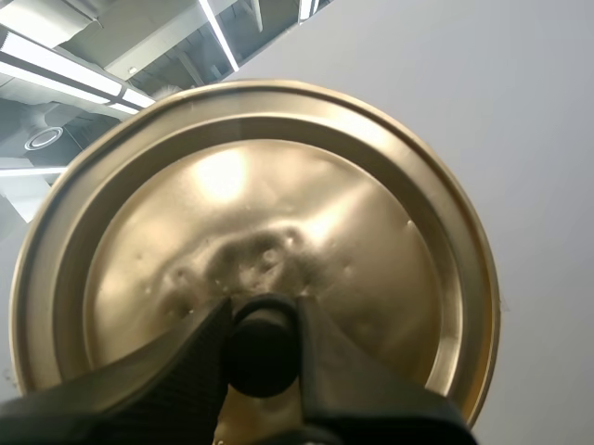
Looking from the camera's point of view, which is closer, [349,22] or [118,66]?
[349,22]

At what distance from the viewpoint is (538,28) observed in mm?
355

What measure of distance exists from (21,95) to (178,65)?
3.527 feet

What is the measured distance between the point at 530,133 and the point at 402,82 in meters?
0.139

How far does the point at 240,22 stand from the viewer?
2.653 meters

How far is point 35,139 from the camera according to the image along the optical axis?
214.4 cm

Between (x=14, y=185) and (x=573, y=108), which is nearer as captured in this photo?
(x=573, y=108)

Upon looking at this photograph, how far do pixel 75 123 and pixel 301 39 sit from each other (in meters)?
2.258

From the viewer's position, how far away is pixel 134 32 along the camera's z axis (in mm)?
2287

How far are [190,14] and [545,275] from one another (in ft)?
8.569

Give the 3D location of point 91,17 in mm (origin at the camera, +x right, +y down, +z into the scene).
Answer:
(-1213, -1172, 2042)

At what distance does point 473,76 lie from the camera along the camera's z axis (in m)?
0.368

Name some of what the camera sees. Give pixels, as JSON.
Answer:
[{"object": "gold lid", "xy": [278, 223]}]

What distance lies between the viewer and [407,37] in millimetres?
377

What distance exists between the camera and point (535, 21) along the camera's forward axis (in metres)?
0.355

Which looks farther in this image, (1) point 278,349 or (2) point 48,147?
(2) point 48,147

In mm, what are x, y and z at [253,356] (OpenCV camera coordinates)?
(-15, 42, 111)

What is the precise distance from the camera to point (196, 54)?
2.681 meters
